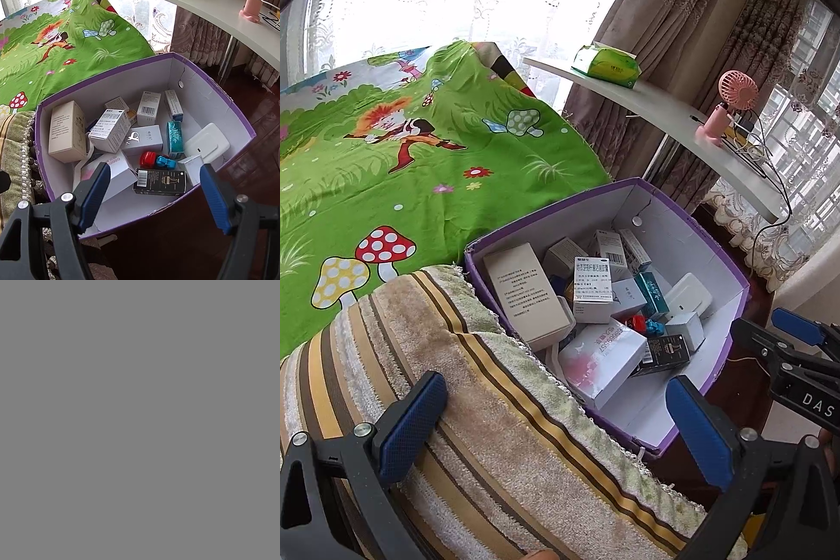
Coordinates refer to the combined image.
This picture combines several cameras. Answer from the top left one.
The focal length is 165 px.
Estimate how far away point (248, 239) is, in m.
0.044
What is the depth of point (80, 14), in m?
0.398
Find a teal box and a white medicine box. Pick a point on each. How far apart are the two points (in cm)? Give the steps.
Teal box: pixel (174, 136), depth ≈ 31.0 cm
White medicine box: pixel (110, 132), depth ≈ 24.7 cm
Difference across the image ≈ 10.7 cm
Depth difference = 31.0 - 24.7 = 6.3 cm
Total distance = √(difference across the image² + depth difference²) = √(10.7² + 6.3²) = 12.4 cm
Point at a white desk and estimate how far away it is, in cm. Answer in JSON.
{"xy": [233, 27], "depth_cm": 25.8}
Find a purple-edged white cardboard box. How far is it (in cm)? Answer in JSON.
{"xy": [231, 105], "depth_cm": 25.8}
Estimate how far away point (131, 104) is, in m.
0.384
